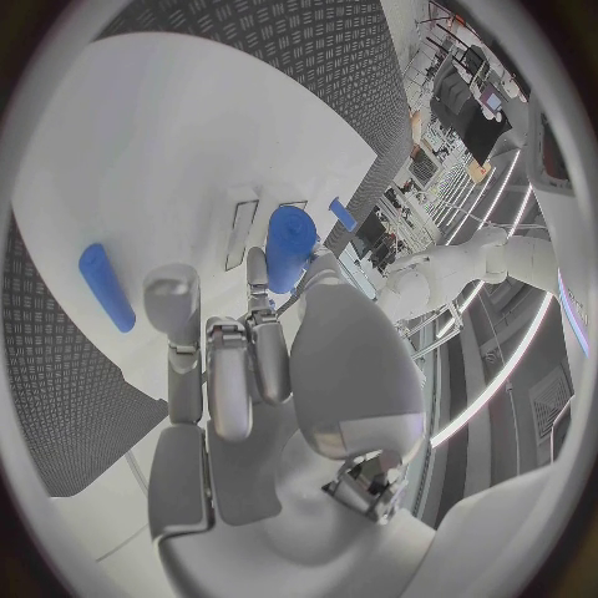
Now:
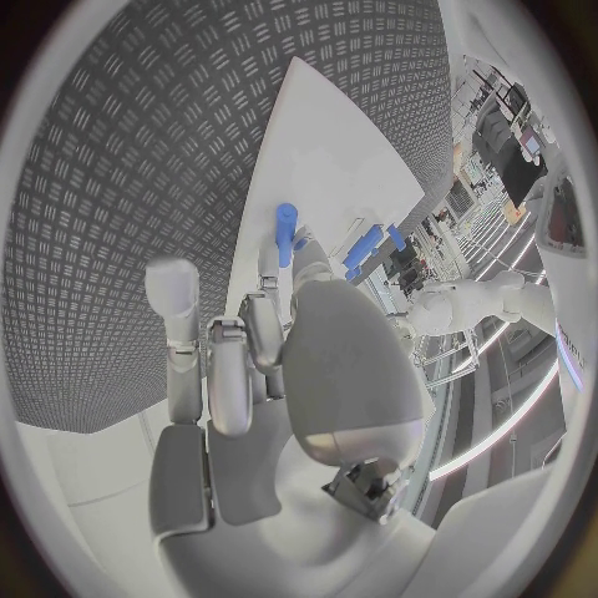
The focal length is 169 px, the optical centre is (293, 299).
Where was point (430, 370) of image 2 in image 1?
[415, 340]
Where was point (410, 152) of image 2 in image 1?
[338, 94]
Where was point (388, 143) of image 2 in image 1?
[284, 77]
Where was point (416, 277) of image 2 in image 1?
[388, 251]
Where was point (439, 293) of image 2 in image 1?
[410, 268]
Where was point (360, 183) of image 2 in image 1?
[252, 146]
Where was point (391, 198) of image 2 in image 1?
[327, 163]
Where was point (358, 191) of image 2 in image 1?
[253, 159]
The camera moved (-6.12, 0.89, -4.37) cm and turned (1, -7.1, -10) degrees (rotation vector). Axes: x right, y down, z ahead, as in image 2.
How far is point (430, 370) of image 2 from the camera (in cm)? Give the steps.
In image 1: (415, 340)
Lens distortion: too large to triangulate
Depth ≈ 176.5 cm
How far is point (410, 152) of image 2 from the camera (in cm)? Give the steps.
In image 1: (338, 94)
Lens distortion: too large to triangulate
Depth ≈ 13.6 cm
